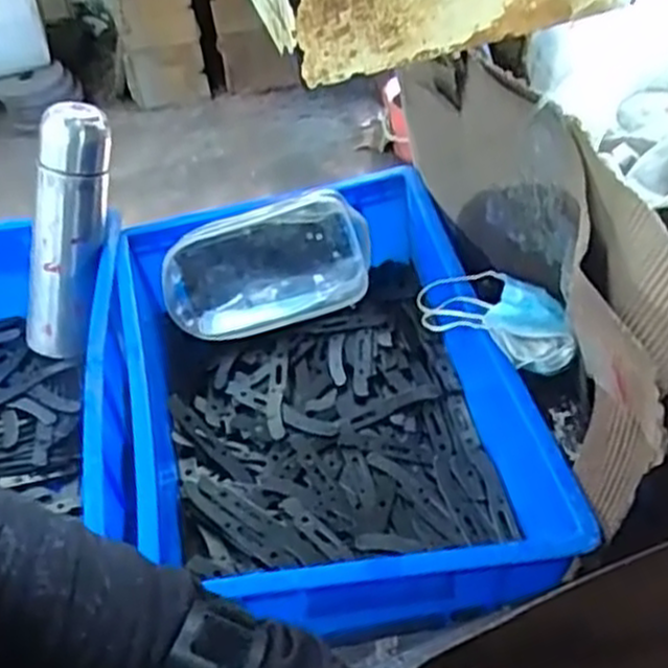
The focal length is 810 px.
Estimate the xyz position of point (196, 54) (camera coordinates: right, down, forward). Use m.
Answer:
(-0.346, -0.700, 2.012)

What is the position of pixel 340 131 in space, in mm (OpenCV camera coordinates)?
(16, -514, 2042)

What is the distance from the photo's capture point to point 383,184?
2.557 ft

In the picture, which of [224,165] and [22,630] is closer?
[22,630]

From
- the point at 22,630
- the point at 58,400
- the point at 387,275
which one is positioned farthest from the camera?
the point at 387,275

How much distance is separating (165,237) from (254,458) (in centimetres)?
23.6

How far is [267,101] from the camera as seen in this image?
2079 mm

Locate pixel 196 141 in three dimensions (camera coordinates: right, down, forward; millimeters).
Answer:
(-355, -495, 2066)

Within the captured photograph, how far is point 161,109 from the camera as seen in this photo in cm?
214.6

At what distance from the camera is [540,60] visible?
607mm

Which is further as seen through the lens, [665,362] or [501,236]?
[501,236]

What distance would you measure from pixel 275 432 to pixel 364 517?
0.363 feet

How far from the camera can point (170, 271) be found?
2.488 feet

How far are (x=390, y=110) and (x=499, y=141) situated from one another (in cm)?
138.0

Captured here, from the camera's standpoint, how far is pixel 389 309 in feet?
2.59

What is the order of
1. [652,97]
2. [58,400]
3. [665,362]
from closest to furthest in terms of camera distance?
1. [665,362]
2. [652,97]
3. [58,400]

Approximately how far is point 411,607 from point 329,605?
0.06m

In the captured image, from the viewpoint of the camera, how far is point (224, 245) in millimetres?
755

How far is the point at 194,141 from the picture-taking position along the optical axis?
2.06m

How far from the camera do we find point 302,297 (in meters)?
0.78

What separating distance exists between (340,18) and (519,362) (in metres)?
0.32

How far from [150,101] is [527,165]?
1744 mm
